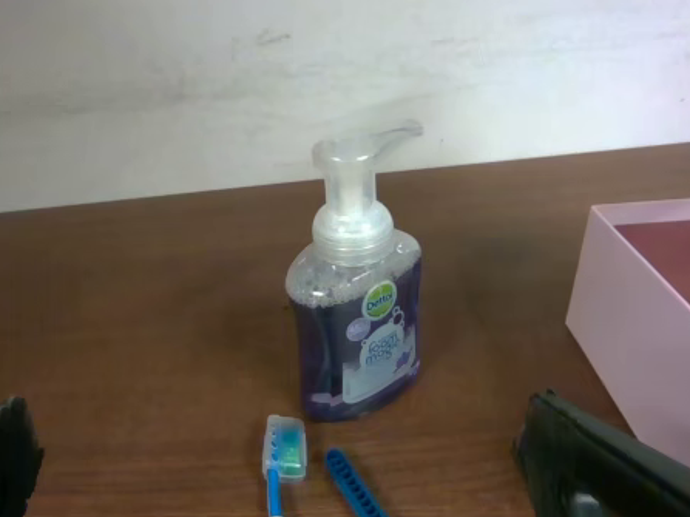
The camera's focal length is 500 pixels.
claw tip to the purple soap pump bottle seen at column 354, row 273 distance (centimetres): 16
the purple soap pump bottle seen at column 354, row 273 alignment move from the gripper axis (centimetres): 4 right / 5 down
